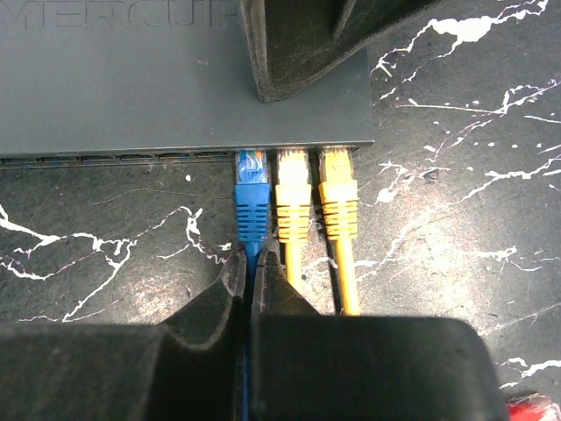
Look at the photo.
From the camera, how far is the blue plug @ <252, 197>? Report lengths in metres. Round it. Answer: 0.14 metres
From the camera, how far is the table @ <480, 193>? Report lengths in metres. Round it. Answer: 0.16 metres
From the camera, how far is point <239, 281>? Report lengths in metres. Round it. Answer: 0.11 metres
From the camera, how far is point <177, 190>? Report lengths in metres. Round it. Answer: 0.15 metres
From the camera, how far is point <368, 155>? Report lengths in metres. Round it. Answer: 0.16 metres
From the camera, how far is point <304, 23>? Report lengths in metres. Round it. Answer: 0.09 metres
